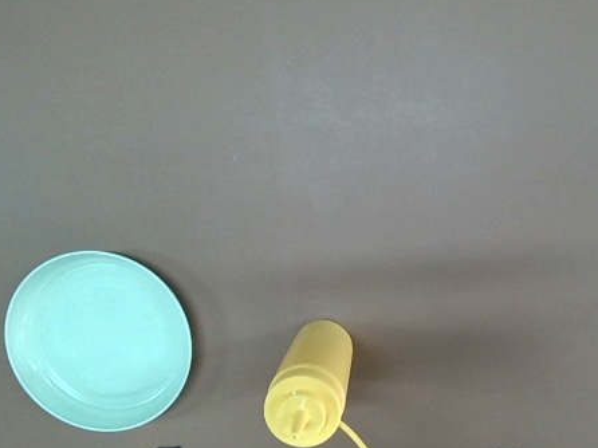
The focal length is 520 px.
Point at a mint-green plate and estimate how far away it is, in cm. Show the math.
Position in the image: (97, 331)
Endpoints: (31, 274), (165, 408)
Size in pixels = √((165 − 31)² + (408 − 274)²) = 190 px
True size ≈ 19.7 cm
Distance from the camera = focal length × true size ÷ size in pixels = 520 × 19.7 ÷ 190 = 53.9 cm
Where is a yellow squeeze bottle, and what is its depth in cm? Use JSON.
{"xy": [306, 399], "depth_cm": 39.7}
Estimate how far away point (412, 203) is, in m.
0.540
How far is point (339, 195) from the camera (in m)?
0.540
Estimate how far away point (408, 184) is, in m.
0.537
